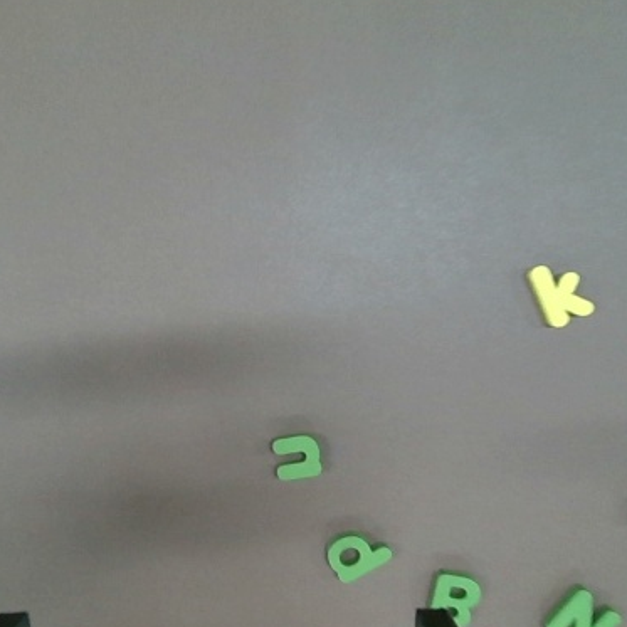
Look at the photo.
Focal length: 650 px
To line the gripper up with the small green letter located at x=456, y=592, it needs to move 11.9 cm right.
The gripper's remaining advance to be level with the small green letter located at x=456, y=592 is 19.2 cm.
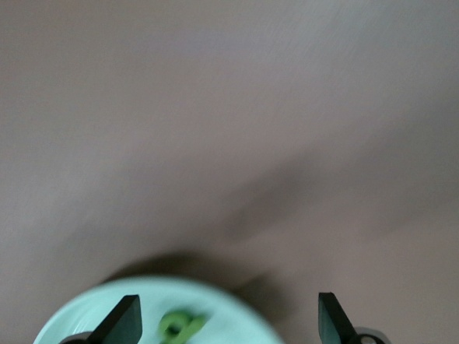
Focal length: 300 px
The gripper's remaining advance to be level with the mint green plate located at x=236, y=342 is 5.6 cm.
